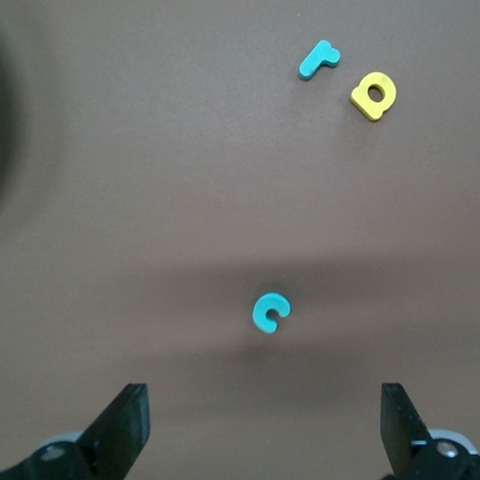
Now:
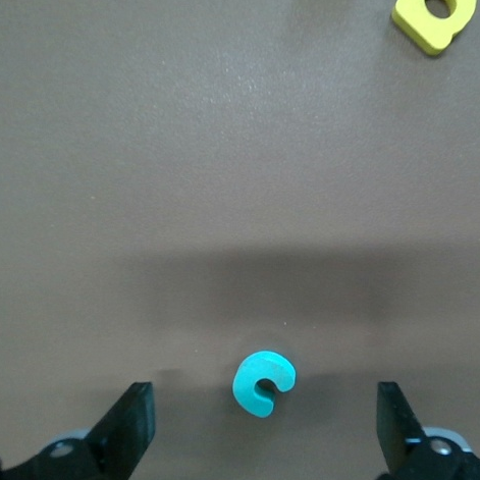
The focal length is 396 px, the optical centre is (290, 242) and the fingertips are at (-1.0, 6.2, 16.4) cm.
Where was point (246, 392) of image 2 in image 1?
[260, 317]
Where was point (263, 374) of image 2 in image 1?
[270, 305]
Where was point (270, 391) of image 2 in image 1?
[275, 317]
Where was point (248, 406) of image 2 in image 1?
[261, 325]
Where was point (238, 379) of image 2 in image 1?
[256, 309]
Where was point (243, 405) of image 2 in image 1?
[258, 325]
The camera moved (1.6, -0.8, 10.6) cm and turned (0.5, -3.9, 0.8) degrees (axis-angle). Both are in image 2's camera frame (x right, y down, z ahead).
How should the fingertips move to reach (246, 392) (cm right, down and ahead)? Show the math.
Same point in image 1: (260, 317)
Lens distortion: small
Without the rotation = (260, 317) rotated by (-0.5, 3.9, -0.8) degrees = (288, 321)
Parallax in y = 321 − 392 = -71 px
Pixels from centre = 321 − 242 = 79 px
Depth = (focal length × move down − pixels from centre × move ahead) / parallax = (396 × (-0.8) − 79 × 10.6) / (-71) = (-316.8 − 837.4) / (-71) = -1154.2 / (-71) = 16.3 cm
Right of the camera = (x − centre x) × depth / focal length = (246 − 290) × 16.3 / 396 = -1.8 cm
Down from the camera = (y − centre y) × depth / focal length = (392 − 242) × 16.3 / 396 = 6.2 cm
Offset = (right, down, depth) − fingertips = (-1.8, 6.2, 16.3) − (-1.0, 6.2, 16.4) = (-0.8, 0.0, -0.1) cm
Would closing now pinch that exact spot? yes
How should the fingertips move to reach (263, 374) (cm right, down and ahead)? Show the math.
Same point in image 1: (270, 305)
Lens distortion: small
Without the rotation = (270, 305) rotated by (-0.5, 3.9, -0.8) degrees = (298, 309)
Parallax in y = 309 − 374 = -65 px
Pixels from centre = 309 − 242 = 67 px
Depth = (focal length × move down − pixels from centre × move ahead) / parallax = (396 × (-0.8) − 67 × 10.6) / (-65) = (-316.8 − 710.2) / (-65) = -1027 / (-65) = 15.8 cm
Right of the camera = (x − centre x) × depth / focal length = (263 − 290) × 15.8 / 396 = -1.1 cm
Down from the camera = (y − centre y) × depth / focal length = (374 − 242) × 15.8 / 396 = 5.3 cm
Offset = (right, down, depth) − fingertips = (-1.1, 5.3, 15.8) − (-1.0, 6.2, 16.4) = (-0.1, -0.9, -0.6) cm
Would closing now pinch that exact spot? maybe
